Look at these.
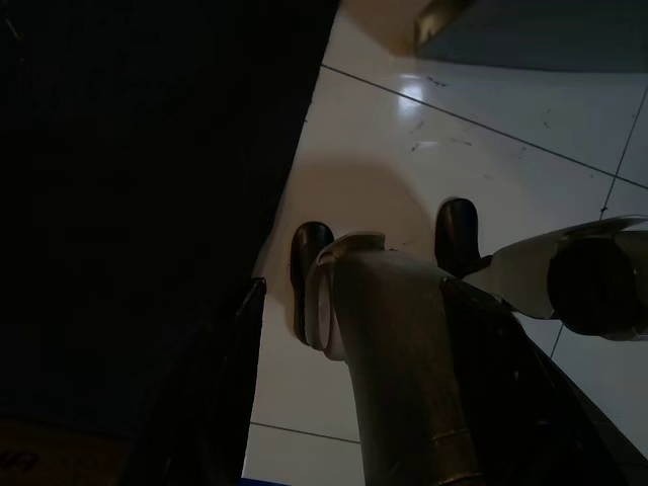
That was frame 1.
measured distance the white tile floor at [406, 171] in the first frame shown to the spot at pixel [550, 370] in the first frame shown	58 centimeters
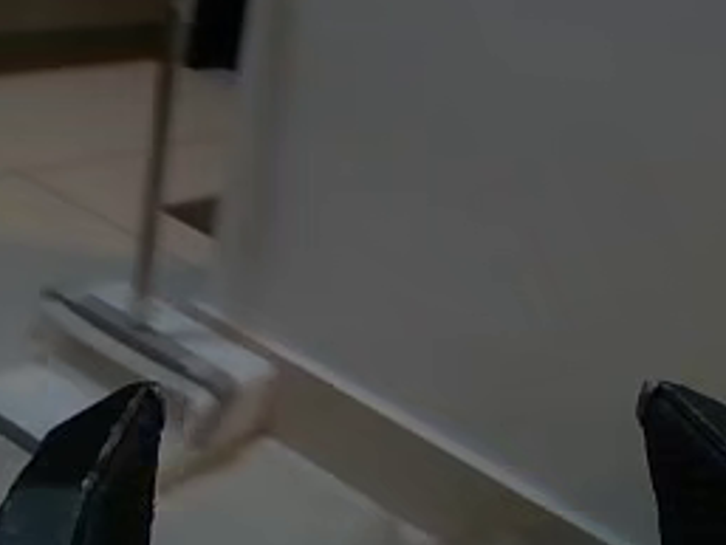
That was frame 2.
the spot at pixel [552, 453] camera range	96 centimeters
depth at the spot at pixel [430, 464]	101 centimeters
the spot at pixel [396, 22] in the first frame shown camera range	59 centimeters
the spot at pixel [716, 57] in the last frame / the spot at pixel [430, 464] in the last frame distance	42 centimeters
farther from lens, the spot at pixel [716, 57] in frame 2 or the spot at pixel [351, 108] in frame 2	the spot at pixel [351, 108] in frame 2
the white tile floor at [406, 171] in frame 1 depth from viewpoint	63 centimeters
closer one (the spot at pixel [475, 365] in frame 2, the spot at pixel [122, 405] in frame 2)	the spot at pixel [122, 405] in frame 2
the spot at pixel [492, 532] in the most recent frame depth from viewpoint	99 centimeters
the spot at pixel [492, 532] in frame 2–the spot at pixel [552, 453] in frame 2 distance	9 centimeters
